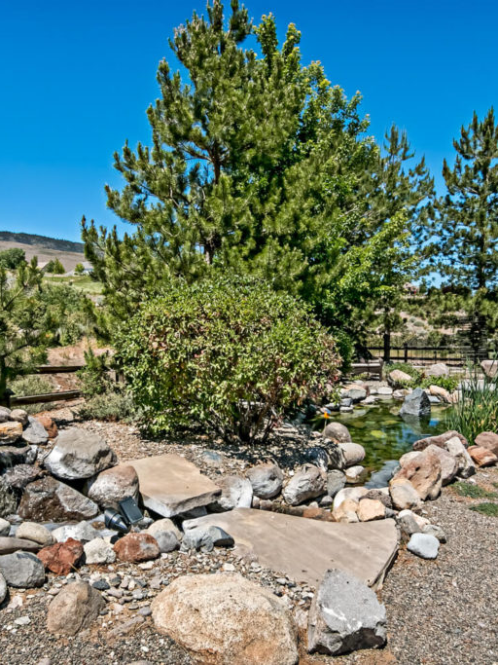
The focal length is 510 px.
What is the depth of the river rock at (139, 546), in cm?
450.8
